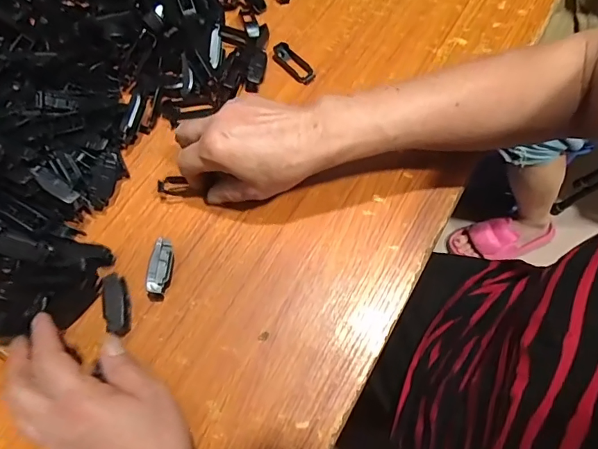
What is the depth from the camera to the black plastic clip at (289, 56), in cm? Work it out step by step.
Edges: (274, 46), (312, 81)
Actual size across the line of sight ≈ 5.6 cm
Size in the image = √((312 - 274)² + (81 - 46)²) = 52 px
Focal length ≈ 440 px
Distance from the camera = focal length · actual size / size in the image = 440 · 5.6 / 52 = 47.4 cm
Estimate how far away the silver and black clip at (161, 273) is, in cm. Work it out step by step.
Edges: (167, 239), (153, 299)
Actual size across the line of sight ≈ 5.3 cm
Size in the image = √((167 - 153)² + (299 - 239)²) = 62 px
Distance from the camera = focal length · actual size / size in the image = 440 · 5.3 / 62 = 37.6 cm
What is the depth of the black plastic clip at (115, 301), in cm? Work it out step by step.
Edges: (114, 272), (117, 337)
Actual size across the line of sight ≈ 5.3 cm
Size in the image = √((117 - 114)² + (337 - 272)²) = 65 px
Distance from the camera = focal length · actual size / size in the image = 440 · 5.3 / 65 = 35.9 cm
